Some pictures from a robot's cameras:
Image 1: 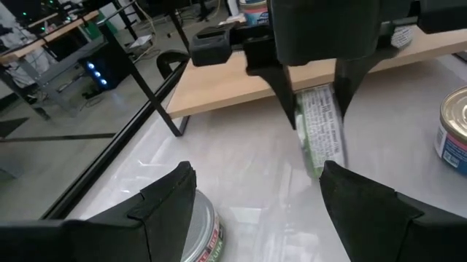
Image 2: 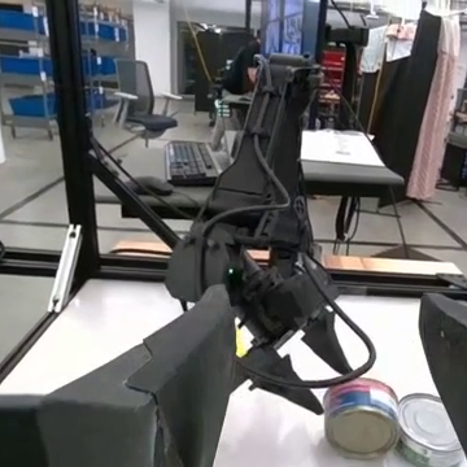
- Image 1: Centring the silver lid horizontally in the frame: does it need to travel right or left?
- Left.
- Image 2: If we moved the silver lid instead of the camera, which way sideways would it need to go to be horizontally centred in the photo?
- Left.
